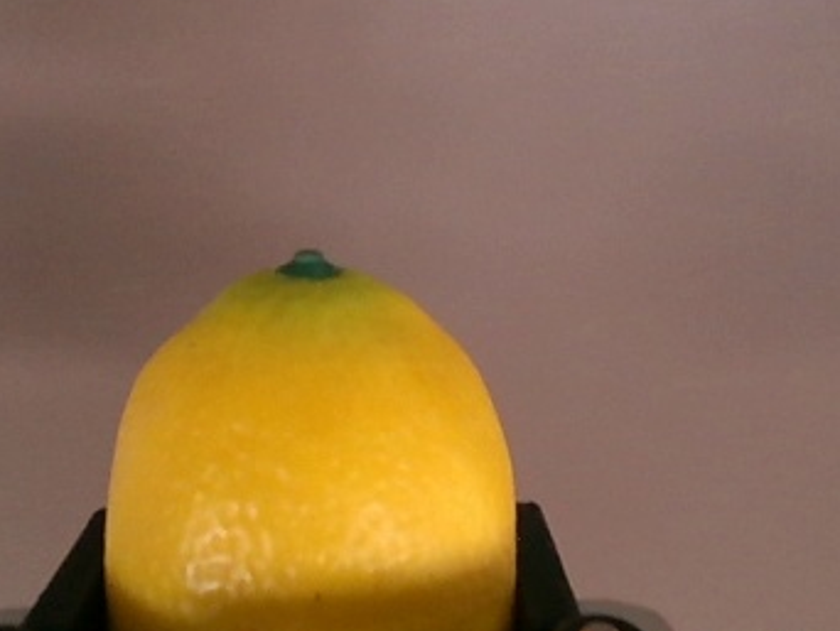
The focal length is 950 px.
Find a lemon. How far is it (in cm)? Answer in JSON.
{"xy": [310, 502], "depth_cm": 11.3}
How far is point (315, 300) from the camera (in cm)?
13.1
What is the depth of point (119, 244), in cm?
36.3
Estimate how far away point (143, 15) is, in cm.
33.8
